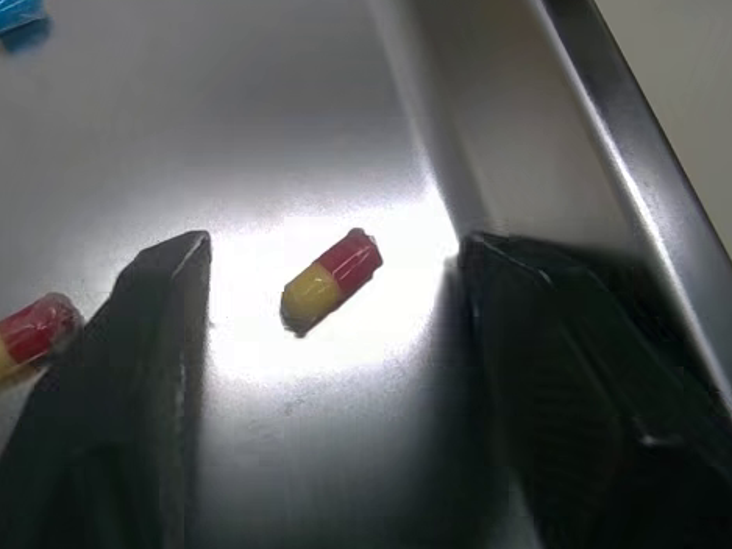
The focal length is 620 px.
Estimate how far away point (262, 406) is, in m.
0.098
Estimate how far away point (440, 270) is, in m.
0.109
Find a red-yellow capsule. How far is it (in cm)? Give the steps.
Location: (330, 276)
Edges: (282, 321), (374, 243)
Span in the image = sqrt((374 - 282)^2 + (321 - 243)^2) = 121 px
Real span ≈ 2.0 cm
Distance from the camera = focal length * real span / span in the image = 620 * 2.0 / 121 = 10.2 cm
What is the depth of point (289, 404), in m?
0.099
